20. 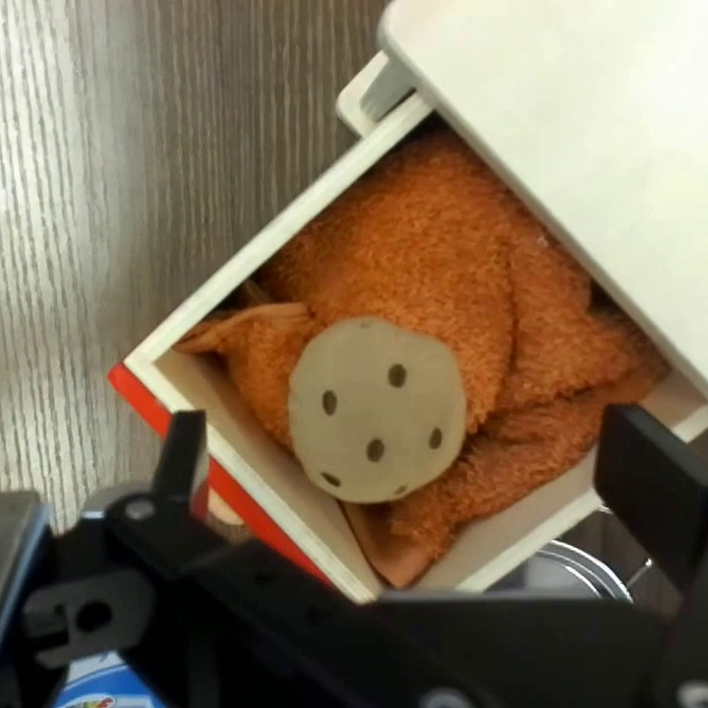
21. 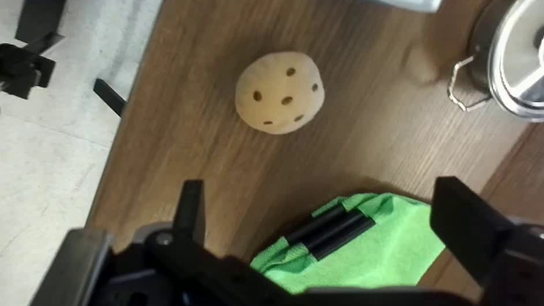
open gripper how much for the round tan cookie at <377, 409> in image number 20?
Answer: 5.1 cm
